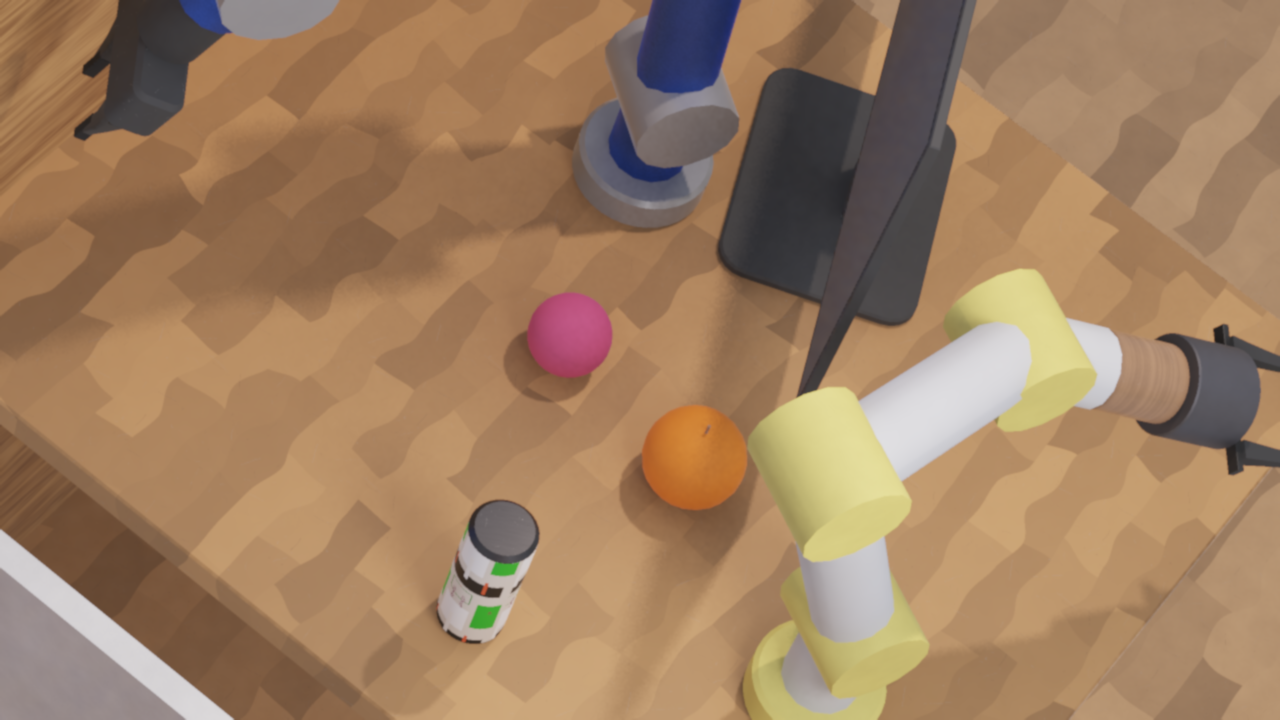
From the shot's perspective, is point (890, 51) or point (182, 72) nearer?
point (182, 72)

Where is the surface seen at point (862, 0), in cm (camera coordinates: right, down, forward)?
(24.5, -39.6, 425.9)

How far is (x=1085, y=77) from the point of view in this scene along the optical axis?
427.3 centimetres

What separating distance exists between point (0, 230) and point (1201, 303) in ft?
3.25

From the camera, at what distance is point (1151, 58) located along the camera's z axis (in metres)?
4.31

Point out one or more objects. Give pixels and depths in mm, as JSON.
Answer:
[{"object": "can", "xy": [487, 571], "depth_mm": 2802}, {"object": "ball", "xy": [569, 335], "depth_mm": 2991}]

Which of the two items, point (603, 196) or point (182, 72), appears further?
point (603, 196)

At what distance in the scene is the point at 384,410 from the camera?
9.805 feet

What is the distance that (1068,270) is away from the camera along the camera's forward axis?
10.541 ft

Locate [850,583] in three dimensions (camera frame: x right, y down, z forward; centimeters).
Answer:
(14.6, 15.5, 267.8)

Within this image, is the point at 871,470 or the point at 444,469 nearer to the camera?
the point at 871,470

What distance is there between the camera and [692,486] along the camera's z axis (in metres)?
2.95

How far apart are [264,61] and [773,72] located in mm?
429

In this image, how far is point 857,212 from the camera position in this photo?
116.48 inches

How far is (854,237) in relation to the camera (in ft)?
9.58

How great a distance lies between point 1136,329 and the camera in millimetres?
3197

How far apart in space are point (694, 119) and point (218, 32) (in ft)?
1.56

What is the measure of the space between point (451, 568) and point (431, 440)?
162 mm
